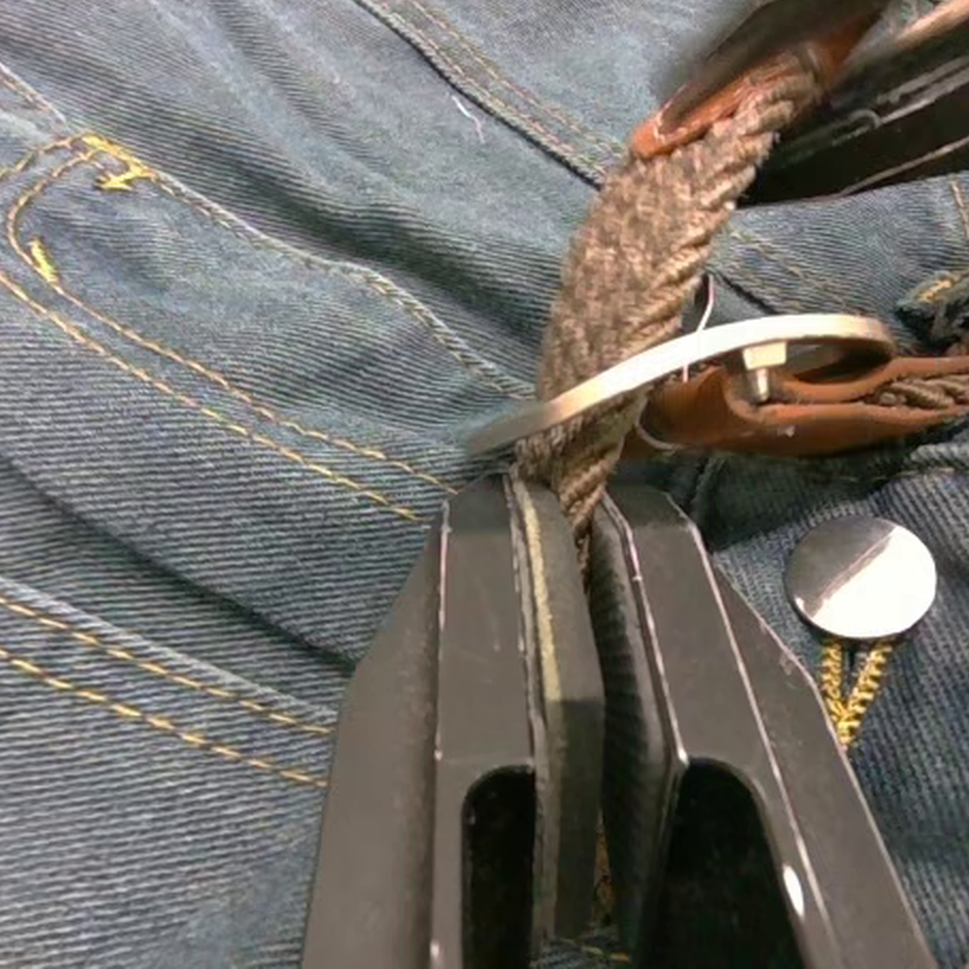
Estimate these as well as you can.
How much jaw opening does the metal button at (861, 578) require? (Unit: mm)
Just about 16 mm.

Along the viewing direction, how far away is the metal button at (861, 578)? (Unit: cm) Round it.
The metal button at (861, 578) sits about 9 cm away.

